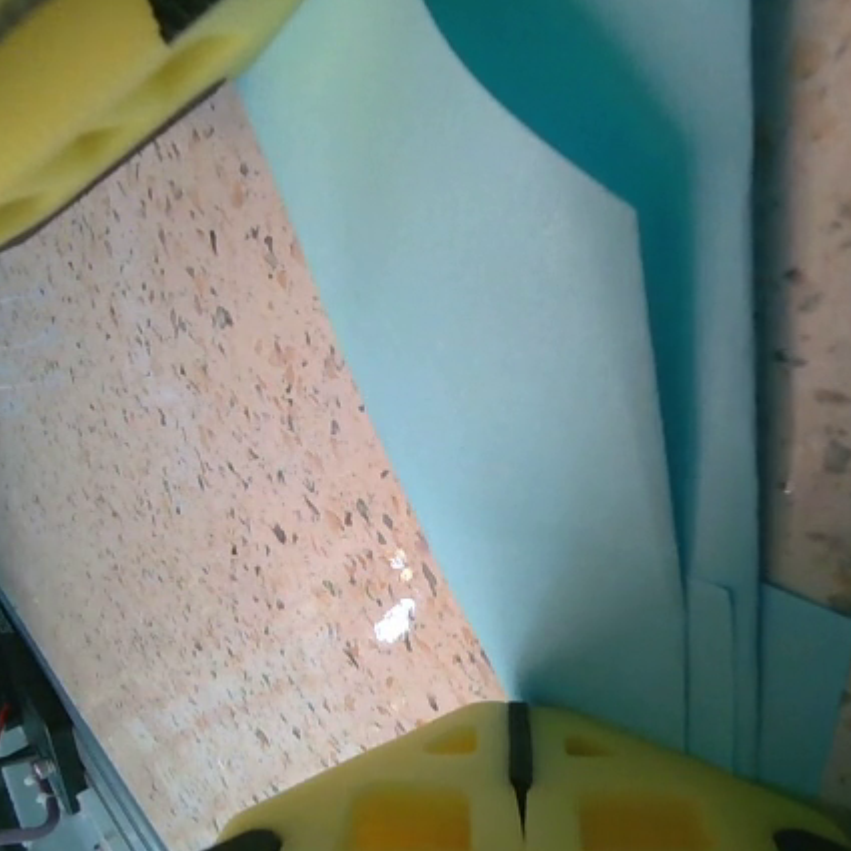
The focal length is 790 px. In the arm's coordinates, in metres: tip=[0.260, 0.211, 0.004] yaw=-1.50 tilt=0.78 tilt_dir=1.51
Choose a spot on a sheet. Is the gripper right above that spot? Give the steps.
Sheet: at (535, 407)
Going straight down, the gripper lands at: (539, 737)
Error right in the image ≈ 0.004 m
Error up in the image ≈ 0.044 m
Image right, in the arm's axes = (cos(yaw), sin(yaw)) = (cos(-1.50), sin(-1.50)) = (0.071, -0.997)
Image up, in the arm's axes = (-sin(yaw), cos(yaw)) = (0.997, 0.071)
Move = error right × image right + error up × image up = 0.004 × (0.071, -0.997) + 0.044 × (0.997, 0.071) = (0.044, -0.001) m
Goal = tip + move = (0.260, 0.211) + (0.044, -0.001) = (0.304, 0.210) m
Length of the move = √(0.044² + (-0.001)²) = 0.044 m
Lined up (within 0.02 m)? 0.044 ≥ 0.02, so no
